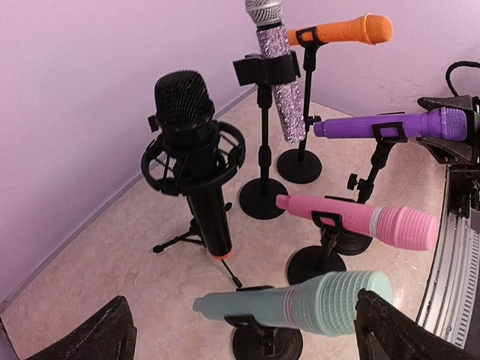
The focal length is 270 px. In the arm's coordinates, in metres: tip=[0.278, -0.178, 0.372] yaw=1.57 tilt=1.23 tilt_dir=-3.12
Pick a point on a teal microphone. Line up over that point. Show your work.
Teal microphone: pixel (300, 304)
Spot straight below the gripper: below the image
Gap right in the image ≈ 0.034 m
Gap up in the image ≈ 0.023 m
Image right, in the arm's axes = (cos(yaw), sin(yaw)) = (cos(1.57), sin(1.57)) = (0.001, 1.000)
Image up, in the arm's axes = (-sin(yaw), cos(yaw)) = (-1.000, 0.001)
Move = gap right × image right + gap up × image up = 0.034 × (0.001, 1.000) + 0.023 × (-1.000, 0.001) = (-0.023, 0.034) m
New position = tip + move = (0.278, -0.178) + (-0.023, 0.034) = (0.255, -0.144) m
Distance to move = √((-0.023)² + 0.034²) = 0.041 m
Lined up before the move (within 0.02 m)? 0.041 ≥ 0.02, so no
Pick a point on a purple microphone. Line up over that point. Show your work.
Purple microphone: pixel (349, 127)
Spot straight below the gripper: below the image
Gap right in the image ≈ 0.150 m
Gap up in the image ≈ 0.272 m
Image right, in the arm's axes = (cos(yaw), sin(yaw)) = (cos(1.57), sin(1.57)) = (0.001, 1.000)
Image up, in the arm's axes = (-sin(yaw), cos(yaw)) = (-1.000, 0.001)
Move = gap right × image right + gap up × image up = 0.150 × (0.001, 1.000) + 0.272 × (-1.000, 0.001) = (-0.272, 0.150) m
New position = tip + move = (0.278, -0.178) + (-0.272, 0.150) = (0.006, -0.028) m
Distance to move = √((-0.272)² + 0.150²) = 0.311 m
Lined up before the move (within 0.02 m)? 0.311 ≥ 0.02, so no
